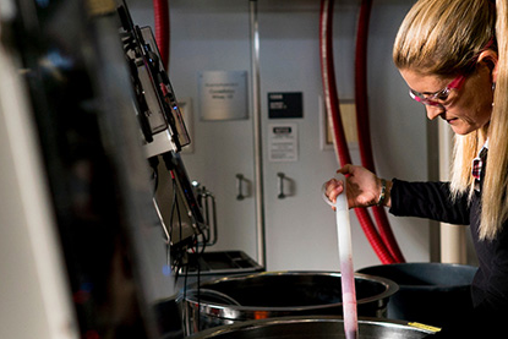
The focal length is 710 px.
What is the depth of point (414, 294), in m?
1.927
